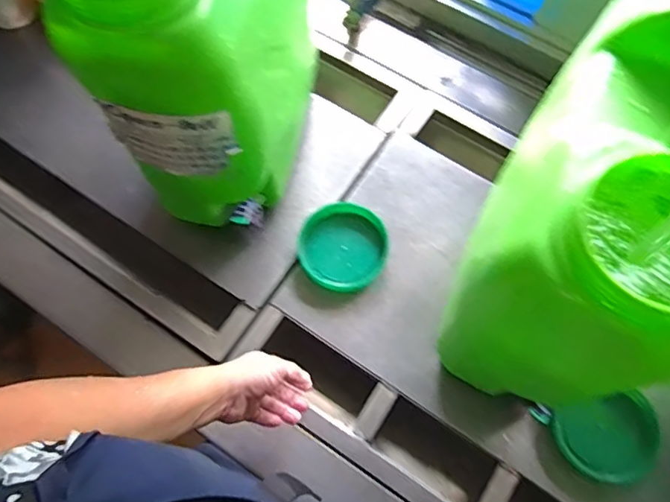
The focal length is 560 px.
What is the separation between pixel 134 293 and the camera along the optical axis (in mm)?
772

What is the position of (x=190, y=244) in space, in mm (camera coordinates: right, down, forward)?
(-208, -9, 809)

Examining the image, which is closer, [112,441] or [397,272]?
[112,441]

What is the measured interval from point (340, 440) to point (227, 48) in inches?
19.09

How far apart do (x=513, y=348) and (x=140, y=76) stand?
407mm

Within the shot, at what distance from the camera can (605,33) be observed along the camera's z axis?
0.48 m

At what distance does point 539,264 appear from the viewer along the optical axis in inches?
14.71

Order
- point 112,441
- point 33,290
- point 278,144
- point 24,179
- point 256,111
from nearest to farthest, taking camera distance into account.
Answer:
1. point 112,441
2. point 256,111
3. point 278,144
4. point 33,290
5. point 24,179

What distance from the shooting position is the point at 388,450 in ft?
2.48

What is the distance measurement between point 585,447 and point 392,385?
0.25 metres

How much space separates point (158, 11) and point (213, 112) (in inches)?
4.30

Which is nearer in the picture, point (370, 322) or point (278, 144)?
point (278, 144)

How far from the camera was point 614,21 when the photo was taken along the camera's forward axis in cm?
47.4

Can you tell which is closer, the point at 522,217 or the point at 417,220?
the point at 522,217

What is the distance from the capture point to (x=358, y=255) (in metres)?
0.78

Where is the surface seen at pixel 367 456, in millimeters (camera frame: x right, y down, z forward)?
(40, 256, 698)

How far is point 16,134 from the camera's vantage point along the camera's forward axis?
1014 mm

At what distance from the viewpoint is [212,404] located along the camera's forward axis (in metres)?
0.54

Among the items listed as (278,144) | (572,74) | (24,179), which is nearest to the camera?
(572,74)

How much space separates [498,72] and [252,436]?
695 millimetres

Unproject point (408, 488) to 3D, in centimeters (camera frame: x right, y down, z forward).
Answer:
(8.9, 28.5, 67.2)

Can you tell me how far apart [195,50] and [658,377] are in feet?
1.43

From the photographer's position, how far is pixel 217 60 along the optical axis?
0.47 metres
